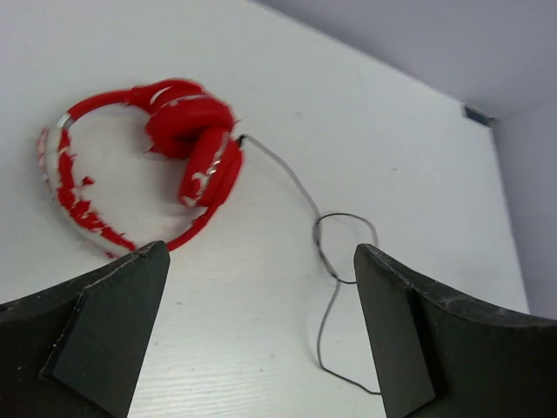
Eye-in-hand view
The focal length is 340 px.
the ear cup @ x=211, y=170 physical width ... 4.8 centimeters
the ear cup @ x=211, y=170 span ... 8.0 centimeters
lens-to-ear cup @ x=211, y=170 distance ... 33.0 centimeters
real distance the ear cup @ x=211, y=170 to the headphones @ x=190, y=125 ... 4.8 centimeters
camera depth of the headphones ... 33.1 centimeters
